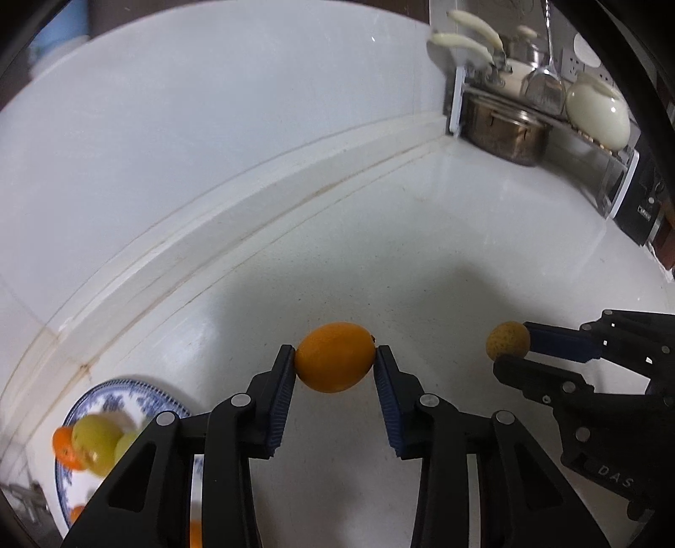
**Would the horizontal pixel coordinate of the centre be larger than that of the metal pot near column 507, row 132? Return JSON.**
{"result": "no"}

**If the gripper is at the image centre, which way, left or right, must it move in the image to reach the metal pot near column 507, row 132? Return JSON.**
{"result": "right"}

